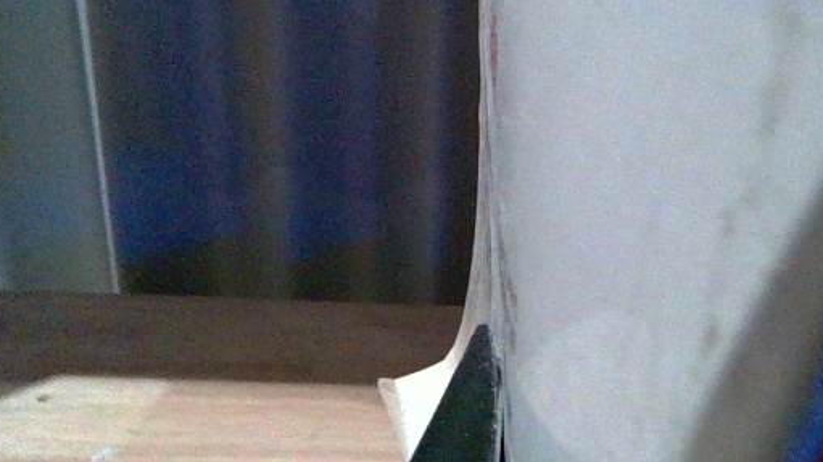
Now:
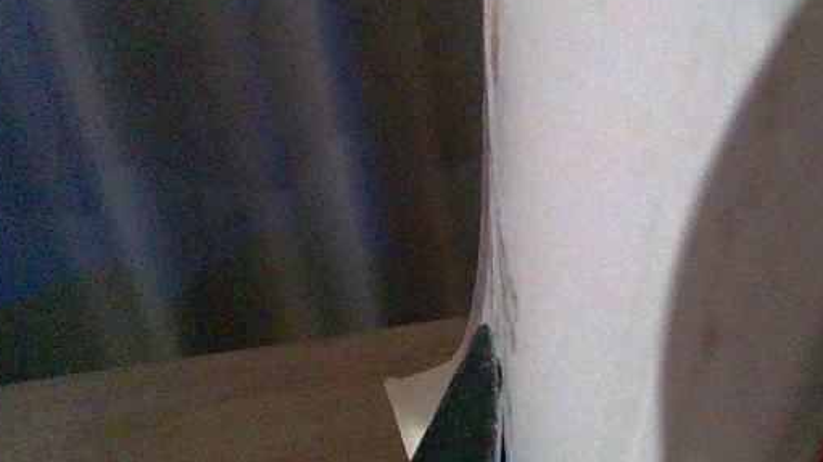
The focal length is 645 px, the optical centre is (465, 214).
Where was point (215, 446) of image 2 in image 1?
[323, 351]
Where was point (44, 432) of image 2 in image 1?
[206, 325]
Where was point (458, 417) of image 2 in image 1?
on the gripper
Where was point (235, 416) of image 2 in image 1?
[334, 337]
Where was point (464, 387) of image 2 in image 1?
on the gripper
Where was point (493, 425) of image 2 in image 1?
on the gripper
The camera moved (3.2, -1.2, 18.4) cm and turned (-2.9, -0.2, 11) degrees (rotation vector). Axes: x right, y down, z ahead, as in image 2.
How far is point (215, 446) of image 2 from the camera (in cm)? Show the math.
In image 1: (323, 351)
Lens distortion: small
Without the rotation = (323, 351) rotated by (2.9, 0.2, -11) degrees = (352, 341)
Disparity in x = 352 − 215 = 137 px
Pixels from centre = 352 − 465 = -113 px
Depth = (focal length × move right − pixels from centre × move ahead) ÷ disparity = (645 × 3.2 − (-113) × 18.4) ÷ 137 = (2064 − (-2079.2)) ÷ 137 = 4143.2 ÷ 137 = 30.2 cm
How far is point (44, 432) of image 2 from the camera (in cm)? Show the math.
In image 1: (206, 325)
Lens distortion: small
Without the rotation = (206, 325) rotated by (2.9, 0.2, -11) degrees = (234, 338)
Disparity in x = 234 − 44 = 190 px
Pixels from centre = 234 − 465 = -231 px
Depth = (focal length × move right − pixels from centre × move ahead) ÷ disparity = (645 × 3.2 − (-231) × 18.4) ÷ 190 = (2064 − (-4250.4)) ÷ 190 = 6314.4 ÷ 190 = 33.2 cm
